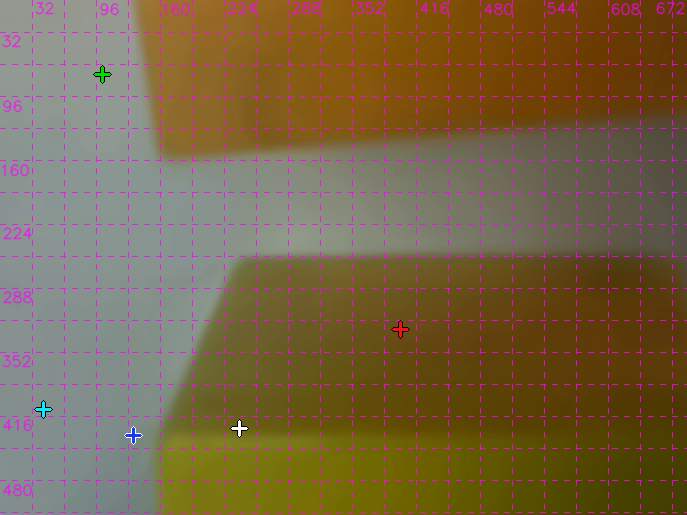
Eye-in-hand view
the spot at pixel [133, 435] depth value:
12.7 centimetres
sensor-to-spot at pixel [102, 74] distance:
11.4 centimetres
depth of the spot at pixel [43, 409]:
12.6 centimetres
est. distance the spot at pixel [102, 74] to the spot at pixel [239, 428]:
3.9 centimetres
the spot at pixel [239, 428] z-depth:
9.6 centimetres
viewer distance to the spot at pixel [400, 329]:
11.1 centimetres
